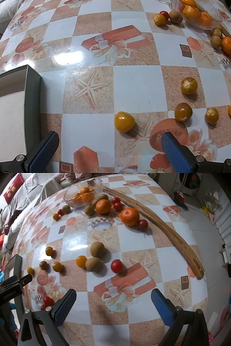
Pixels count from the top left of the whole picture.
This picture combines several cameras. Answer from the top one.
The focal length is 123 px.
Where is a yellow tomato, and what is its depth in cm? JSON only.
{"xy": [124, 121], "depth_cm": 12.3}
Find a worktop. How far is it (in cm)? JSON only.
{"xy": [136, 84], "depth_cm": 15.2}
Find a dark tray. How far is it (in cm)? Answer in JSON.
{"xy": [32, 88], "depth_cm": 14.0}
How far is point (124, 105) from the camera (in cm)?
14.5
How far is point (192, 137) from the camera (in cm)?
12.6
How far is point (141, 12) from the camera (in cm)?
19.2
